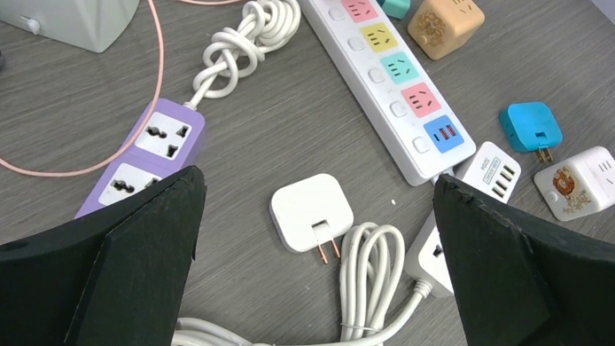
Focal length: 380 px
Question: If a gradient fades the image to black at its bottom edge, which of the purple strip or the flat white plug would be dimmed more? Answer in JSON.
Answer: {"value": "the flat white plug"}

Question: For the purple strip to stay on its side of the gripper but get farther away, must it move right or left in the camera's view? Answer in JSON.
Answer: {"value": "left"}

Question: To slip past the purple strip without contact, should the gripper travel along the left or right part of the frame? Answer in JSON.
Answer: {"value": "right"}

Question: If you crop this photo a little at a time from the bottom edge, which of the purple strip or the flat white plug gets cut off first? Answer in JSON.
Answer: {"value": "the flat white plug"}

